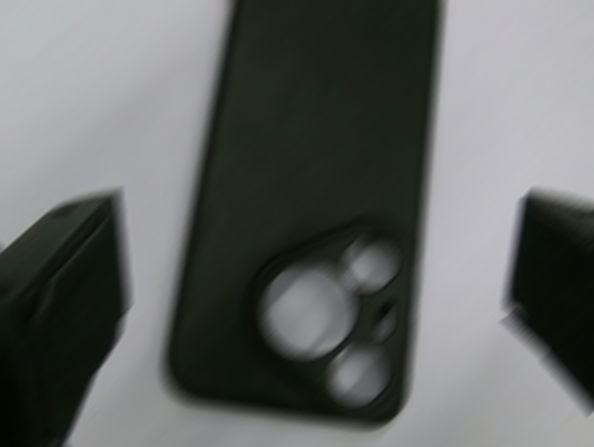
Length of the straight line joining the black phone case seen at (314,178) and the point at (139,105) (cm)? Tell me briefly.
Best guess: 6.8 cm.
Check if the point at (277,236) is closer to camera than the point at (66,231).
No.
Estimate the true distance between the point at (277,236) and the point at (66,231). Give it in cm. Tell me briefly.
Close to 9.7 cm.
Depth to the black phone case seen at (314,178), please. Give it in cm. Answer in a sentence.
It's roughly 18.1 cm from the lens.
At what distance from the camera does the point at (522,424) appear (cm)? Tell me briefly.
Approximately 18.2 cm.
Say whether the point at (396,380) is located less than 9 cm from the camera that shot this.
No.
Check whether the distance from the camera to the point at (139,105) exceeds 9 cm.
Yes.
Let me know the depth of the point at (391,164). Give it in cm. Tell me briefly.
18.5 cm or so.
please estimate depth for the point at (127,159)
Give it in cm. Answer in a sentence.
It's roughly 18.4 cm from the lens.
